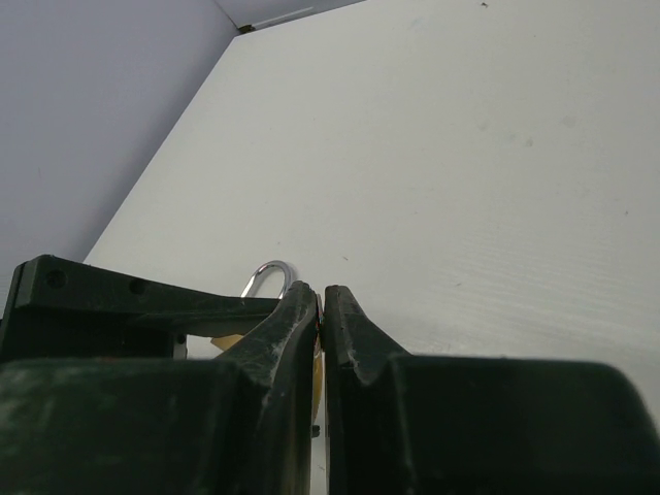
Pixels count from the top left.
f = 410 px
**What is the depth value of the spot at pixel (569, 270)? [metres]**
0.261 metres.

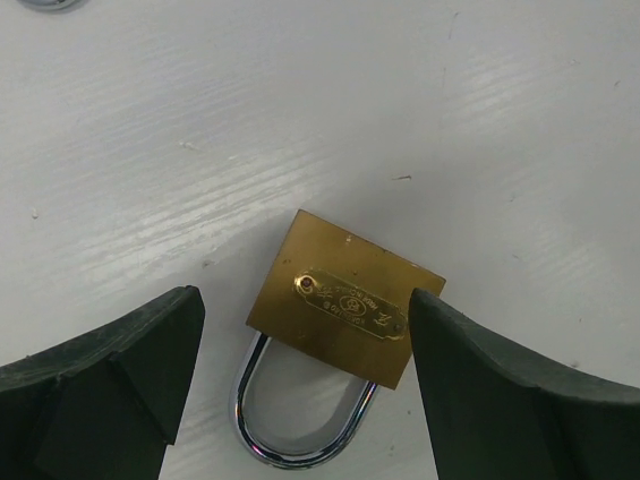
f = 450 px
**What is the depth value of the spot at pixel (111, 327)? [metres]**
0.103 metres.

